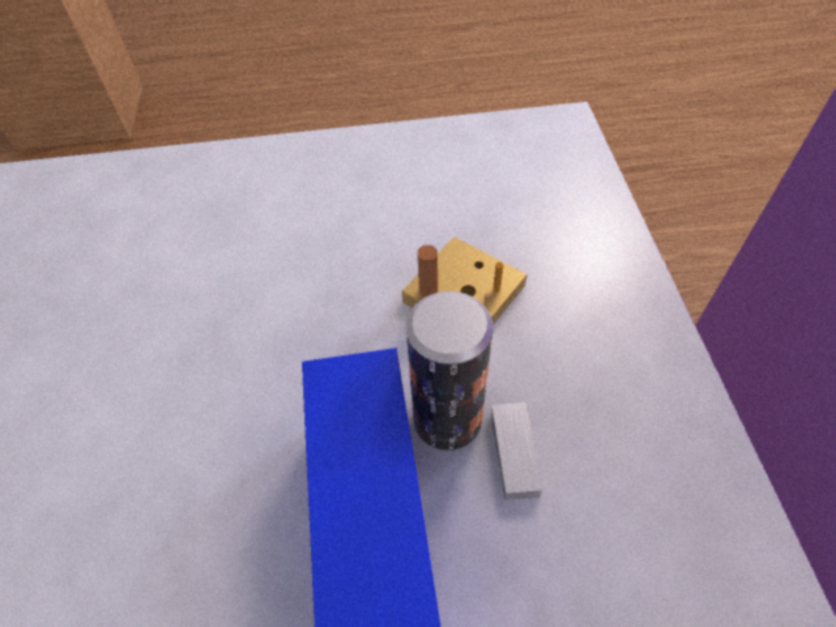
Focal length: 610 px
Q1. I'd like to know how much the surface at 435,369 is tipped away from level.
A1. ~90 degrees.

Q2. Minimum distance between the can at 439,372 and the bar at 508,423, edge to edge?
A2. ~0.8 centimetres.

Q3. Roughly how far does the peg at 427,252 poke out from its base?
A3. ~5.1 centimetres.

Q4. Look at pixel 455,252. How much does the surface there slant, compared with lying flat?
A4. ~0 degrees.

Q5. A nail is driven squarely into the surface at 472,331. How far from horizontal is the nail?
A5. ~90 degrees.

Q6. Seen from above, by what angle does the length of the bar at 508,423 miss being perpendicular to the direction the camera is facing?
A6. ~86 degrees.

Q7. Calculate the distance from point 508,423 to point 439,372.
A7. ~11.7 centimetres.

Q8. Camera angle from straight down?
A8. ~36 degrees.

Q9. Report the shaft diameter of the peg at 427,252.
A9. ~1.7 centimetres.

